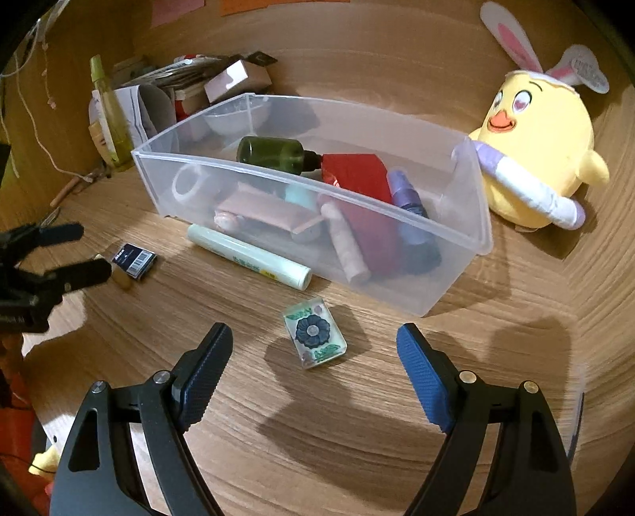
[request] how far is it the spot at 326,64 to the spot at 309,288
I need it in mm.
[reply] 310 mm
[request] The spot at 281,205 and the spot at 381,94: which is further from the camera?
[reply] the spot at 381,94
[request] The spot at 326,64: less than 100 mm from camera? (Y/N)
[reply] N
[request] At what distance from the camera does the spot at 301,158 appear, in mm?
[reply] 209 mm
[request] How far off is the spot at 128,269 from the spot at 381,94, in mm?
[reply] 359 mm
